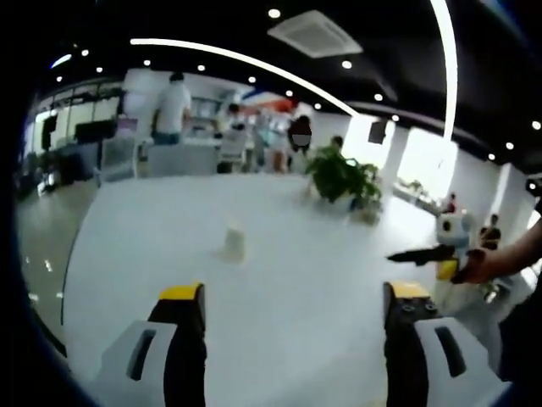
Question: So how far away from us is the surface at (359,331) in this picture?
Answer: Roughly 274 millimeters.

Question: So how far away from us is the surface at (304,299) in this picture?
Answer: Roughly 340 millimeters.

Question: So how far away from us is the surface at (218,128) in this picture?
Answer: Roughly 4300 millimeters.

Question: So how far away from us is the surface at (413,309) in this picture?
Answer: Roughly 63 millimeters.

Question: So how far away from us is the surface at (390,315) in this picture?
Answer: Roughly 73 millimeters.

